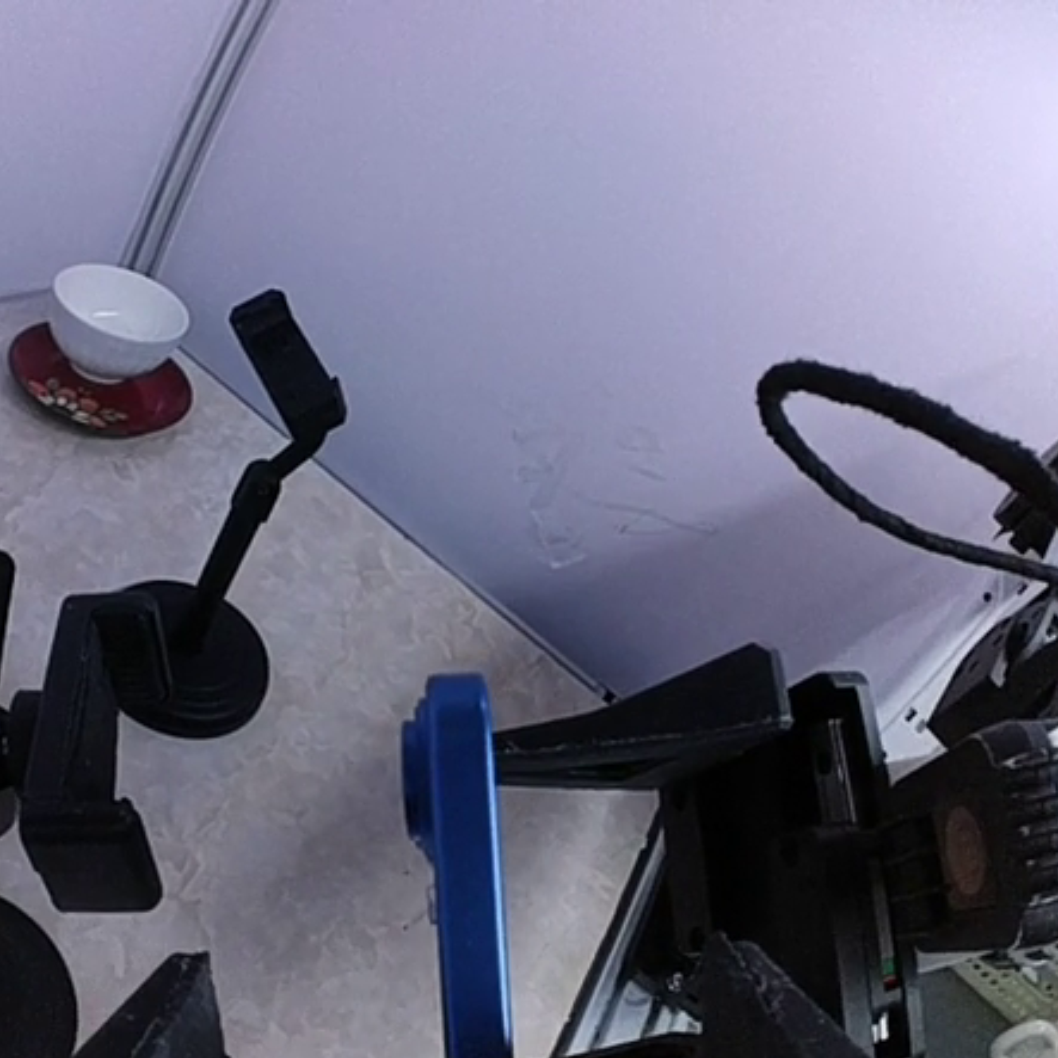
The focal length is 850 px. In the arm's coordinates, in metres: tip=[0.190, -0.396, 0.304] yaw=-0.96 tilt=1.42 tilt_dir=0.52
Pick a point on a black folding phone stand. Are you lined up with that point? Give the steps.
Black folding phone stand: at (218, 657)
Where the gripper would land if lowered straight down: (461, 991)
Offset right in the image ≈ -0.006 m
Offset up in the image ≈ 0.324 m
Image right, in the arm's axes = (cos(yaw), sin(yaw)) = (cos(-0.96), sin(-0.96)) = (0.574, -0.819)
Image up, in the arm's axes = (-sin(yaw), cos(yaw)) = (0.819, 0.574)
Move = offset right × image right + offset up × image up = -0.006 × (0.574, -0.819) + 0.324 × (0.819, 0.574) = (0.262, 0.191) m
New position = tip + move = (0.190, -0.396) + (0.262, 0.191) = (0.452, -0.205) m
Distance to move = √(0.262² + 0.191²) = 0.324 m
Lined up (within 0.02 m)? 0.324 ≥ 0.02, so no
